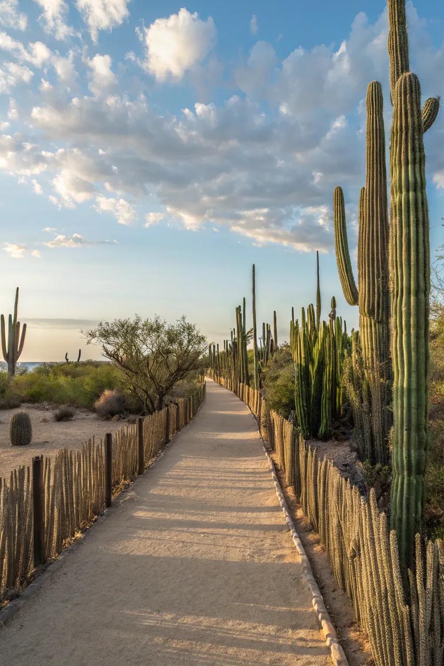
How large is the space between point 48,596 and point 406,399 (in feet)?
12.7

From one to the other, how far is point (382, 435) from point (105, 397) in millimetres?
14225

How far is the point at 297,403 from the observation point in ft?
40.2

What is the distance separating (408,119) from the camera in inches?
208

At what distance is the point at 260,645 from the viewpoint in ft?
12.6

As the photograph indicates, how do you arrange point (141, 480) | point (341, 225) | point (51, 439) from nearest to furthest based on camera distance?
point (141, 480) → point (341, 225) → point (51, 439)

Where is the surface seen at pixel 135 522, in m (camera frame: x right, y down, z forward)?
(-1.22, 2.66, 7.01)

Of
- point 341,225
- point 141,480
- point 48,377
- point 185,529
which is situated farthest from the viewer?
point 48,377

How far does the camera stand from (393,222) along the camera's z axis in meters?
5.27

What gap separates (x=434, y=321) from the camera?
7.76 meters

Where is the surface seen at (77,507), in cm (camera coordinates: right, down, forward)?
(-186, 225, 647)

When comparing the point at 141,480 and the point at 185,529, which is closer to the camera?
the point at 185,529

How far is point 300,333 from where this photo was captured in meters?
12.8

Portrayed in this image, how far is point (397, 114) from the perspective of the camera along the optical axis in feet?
17.8

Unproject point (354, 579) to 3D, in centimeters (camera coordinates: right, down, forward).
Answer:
(113, 210, 422)

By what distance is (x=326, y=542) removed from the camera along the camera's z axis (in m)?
5.81

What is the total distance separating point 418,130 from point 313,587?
4.72 metres

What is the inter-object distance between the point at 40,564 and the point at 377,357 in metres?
7.06

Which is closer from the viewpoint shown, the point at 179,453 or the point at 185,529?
the point at 185,529

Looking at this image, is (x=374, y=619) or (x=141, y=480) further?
(x=141, y=480)

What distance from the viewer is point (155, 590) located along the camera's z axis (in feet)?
15.8

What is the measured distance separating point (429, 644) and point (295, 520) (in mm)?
4348

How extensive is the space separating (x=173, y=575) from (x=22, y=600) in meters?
1.47
